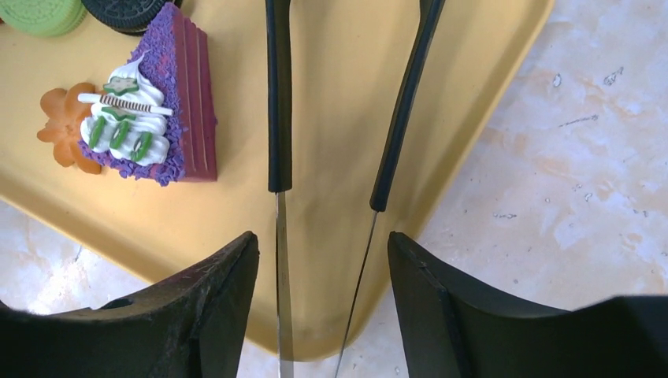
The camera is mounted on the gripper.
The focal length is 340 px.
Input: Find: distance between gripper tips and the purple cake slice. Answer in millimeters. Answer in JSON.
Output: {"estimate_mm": 98}
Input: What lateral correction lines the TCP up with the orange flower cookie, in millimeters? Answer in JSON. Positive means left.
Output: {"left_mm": 121}
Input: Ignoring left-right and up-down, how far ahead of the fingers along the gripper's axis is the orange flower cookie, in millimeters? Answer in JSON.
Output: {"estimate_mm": 49}
